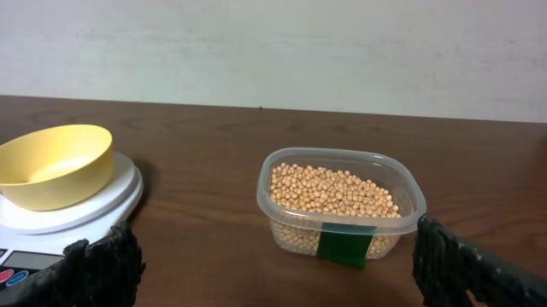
Question: Looking at this photo, what's the depth of point x=526, y=91?
a. 110.8 centimeters
b. 56.2 centimeters
Answer: b

Question: 10 centimeters — is point x=114, y=181 closer than that to the camera?
a. No
b. Yes
Answer: a

Question: Estimate how far from the lens point x=63, y=213 is.
a. 45.4 centimeters
b. 28.1 centimeters
Answer: b

Question: depth of point x=458, y=37 relative to point x=226, y=211, how much more
a. 31.0 centimeters
b. 17.6 centimeters
Answer: b

